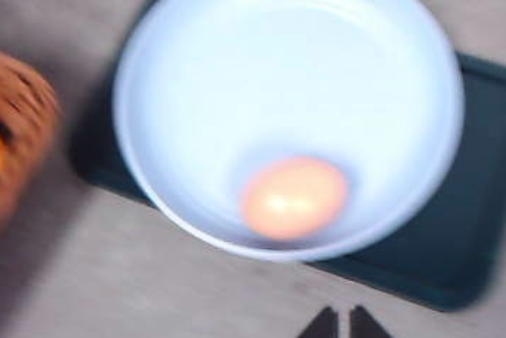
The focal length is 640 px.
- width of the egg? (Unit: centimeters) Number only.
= 4.3
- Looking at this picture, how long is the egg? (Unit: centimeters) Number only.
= 6.2
